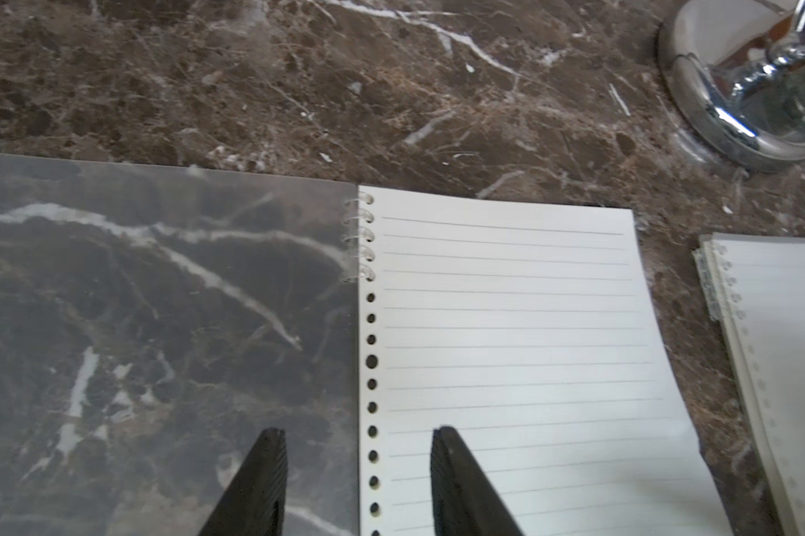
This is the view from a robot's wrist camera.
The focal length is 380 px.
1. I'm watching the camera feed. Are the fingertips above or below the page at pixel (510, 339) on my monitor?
The fingertips appear below the page at pixel (510, 339) in the frame.
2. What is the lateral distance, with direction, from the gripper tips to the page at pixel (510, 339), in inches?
It's 3.3 inches to the right.
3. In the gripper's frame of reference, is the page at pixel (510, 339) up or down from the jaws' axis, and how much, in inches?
You'd move 2.1 inches down.
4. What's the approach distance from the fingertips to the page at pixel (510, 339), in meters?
Approximately 0.098 meters.
